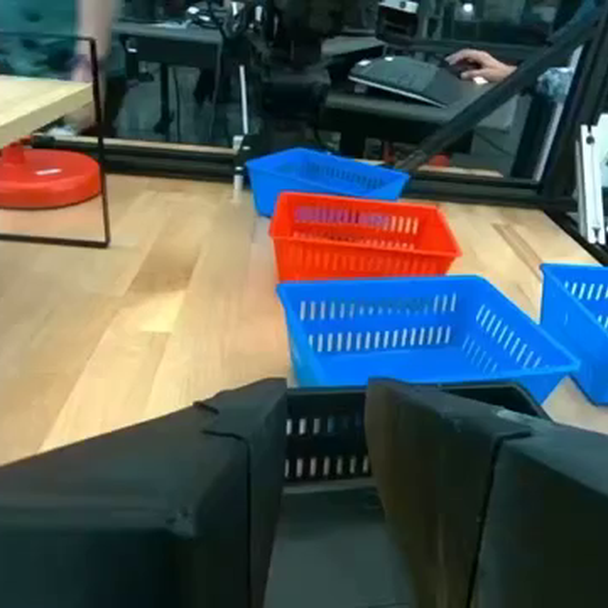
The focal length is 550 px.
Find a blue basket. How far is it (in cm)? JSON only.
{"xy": [426, 328], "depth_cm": 42.2}
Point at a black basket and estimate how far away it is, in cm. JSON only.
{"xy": [325, 429], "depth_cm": 28.5}
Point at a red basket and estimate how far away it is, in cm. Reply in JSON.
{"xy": [335, 222], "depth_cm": 55.1}
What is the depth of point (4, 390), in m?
0.353
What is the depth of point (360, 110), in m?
1.050
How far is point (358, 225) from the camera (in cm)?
54.8
